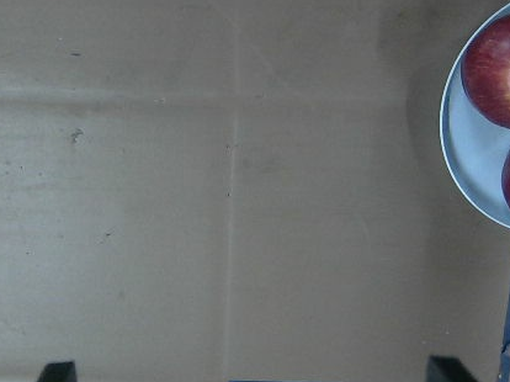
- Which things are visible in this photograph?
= A pale round dish, dark red apple-like fruit, a worn brownish-grey surface, and dark objects at the lower edges are visible.
- Give the two-axis move, ignoring depth, that centers the gripper on the plate seen at (461, 136). Give it in m.
= right 0.176, up 0.054
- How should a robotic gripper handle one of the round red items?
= It should grasp the item gently around its sides to avoid bruising it or letting it roll.
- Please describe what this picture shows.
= The picture shows a mostly bare, worn brownish-grey surface with a pale round dish holding dark red, apple-like fruit at the right edge, partly out of view.
- In the approach direction, what's the distance between the fingertips and the plate seen at (461, 136) in m? Leave out the unit.
= 0.274
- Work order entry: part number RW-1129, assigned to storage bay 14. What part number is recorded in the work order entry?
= RW-1129
